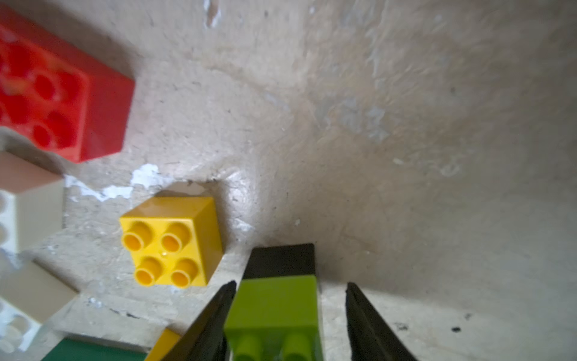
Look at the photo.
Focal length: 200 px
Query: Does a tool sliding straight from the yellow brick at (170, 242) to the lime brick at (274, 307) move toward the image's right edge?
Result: yes
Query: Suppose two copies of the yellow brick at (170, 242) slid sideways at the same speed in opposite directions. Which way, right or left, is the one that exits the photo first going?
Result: left
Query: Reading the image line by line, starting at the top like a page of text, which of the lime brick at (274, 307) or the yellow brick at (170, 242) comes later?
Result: the lime brick
